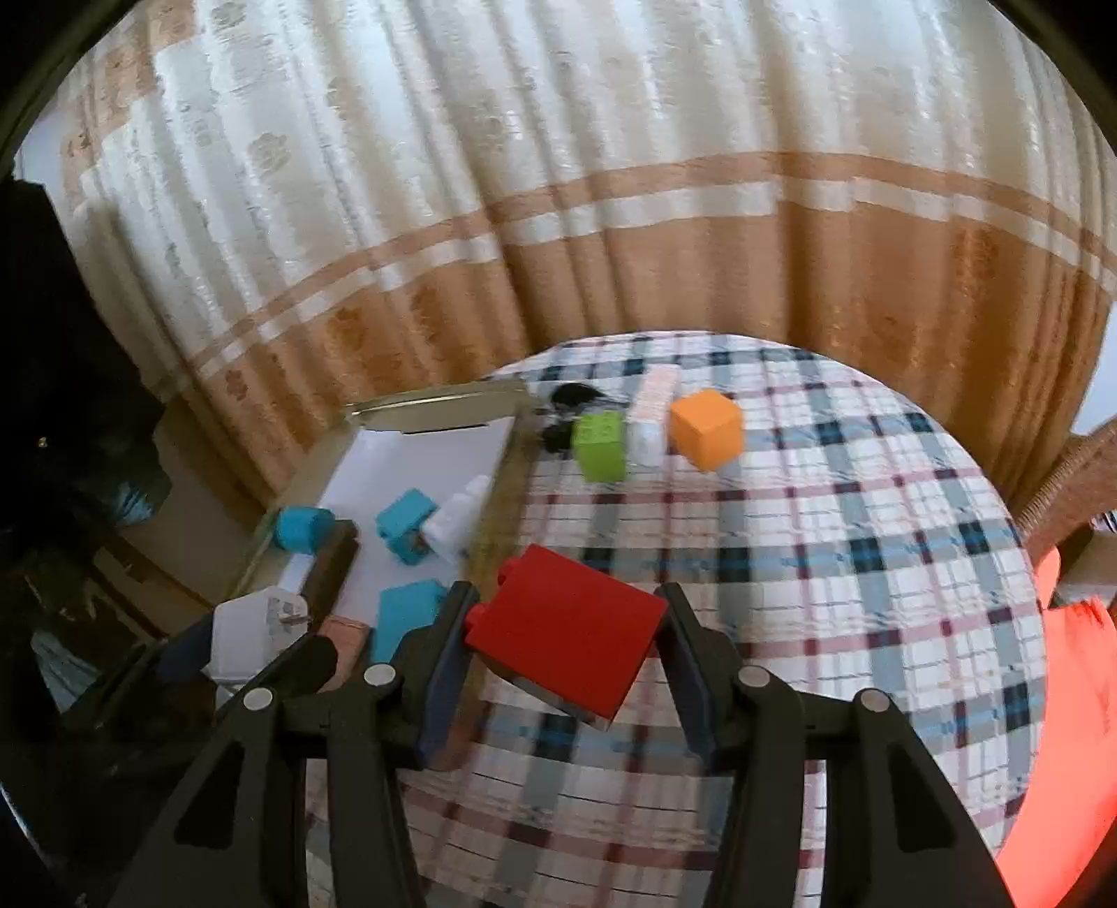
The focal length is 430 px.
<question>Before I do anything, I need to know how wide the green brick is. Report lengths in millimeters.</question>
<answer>35 mm</answer>
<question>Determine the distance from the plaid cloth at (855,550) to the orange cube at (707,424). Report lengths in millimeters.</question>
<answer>124 mm</answer>
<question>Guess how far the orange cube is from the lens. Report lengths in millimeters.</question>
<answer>265 mm</answer>
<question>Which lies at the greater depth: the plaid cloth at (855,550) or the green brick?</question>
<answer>The green brick</answer>
